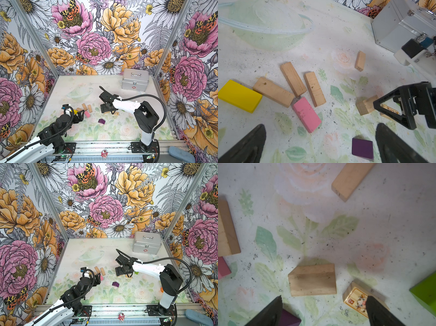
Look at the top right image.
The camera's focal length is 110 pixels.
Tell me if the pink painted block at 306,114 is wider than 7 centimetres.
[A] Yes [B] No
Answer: [B]
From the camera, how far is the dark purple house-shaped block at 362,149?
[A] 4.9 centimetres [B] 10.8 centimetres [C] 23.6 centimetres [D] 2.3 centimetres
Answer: [C]
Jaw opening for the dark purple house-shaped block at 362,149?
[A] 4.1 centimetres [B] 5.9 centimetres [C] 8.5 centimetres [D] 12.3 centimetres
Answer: [A]
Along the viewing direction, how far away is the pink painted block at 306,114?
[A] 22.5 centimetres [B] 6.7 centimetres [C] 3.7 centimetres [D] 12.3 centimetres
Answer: [A]
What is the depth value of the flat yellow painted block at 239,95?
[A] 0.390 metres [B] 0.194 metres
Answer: [B]
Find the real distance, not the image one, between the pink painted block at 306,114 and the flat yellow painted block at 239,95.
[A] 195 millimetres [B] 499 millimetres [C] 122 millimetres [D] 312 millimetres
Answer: [C]
